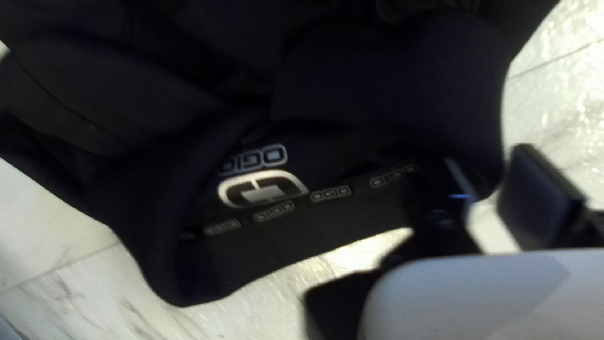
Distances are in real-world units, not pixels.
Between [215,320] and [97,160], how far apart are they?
0.15 meters

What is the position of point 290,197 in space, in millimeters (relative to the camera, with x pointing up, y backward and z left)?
(-13, -176, 5)

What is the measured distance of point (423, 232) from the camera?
10.6 centimetres

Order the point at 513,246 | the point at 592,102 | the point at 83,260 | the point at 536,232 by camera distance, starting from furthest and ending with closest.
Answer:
the point at 83,260, the point at 513,246, the point at 592,102, the point at 536,232

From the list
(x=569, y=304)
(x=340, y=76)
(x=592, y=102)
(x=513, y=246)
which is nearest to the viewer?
(x=569, y=304)

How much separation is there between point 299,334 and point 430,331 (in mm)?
228

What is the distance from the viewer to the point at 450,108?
5.18 inches

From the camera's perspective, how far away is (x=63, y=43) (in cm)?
17.3

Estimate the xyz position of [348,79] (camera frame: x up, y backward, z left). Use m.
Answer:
(0.034, -0.146, -0.017)

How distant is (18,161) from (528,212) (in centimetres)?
22.5

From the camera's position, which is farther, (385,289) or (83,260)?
(83,260)

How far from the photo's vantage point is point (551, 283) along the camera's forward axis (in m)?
0.07

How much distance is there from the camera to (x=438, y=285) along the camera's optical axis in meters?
0.07

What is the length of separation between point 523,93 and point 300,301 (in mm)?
180

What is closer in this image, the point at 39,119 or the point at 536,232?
the point at 536,232

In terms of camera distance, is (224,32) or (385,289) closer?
(385,289)

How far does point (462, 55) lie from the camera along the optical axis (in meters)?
0.13

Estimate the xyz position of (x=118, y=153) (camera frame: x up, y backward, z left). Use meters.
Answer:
(0.008, -0.195, 0.090)

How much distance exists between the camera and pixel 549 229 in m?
0.12

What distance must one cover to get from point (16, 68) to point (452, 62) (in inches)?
7.21

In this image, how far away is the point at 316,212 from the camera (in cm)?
18.4

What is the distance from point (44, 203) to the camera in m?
0.28

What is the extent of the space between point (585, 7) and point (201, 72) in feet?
0.55
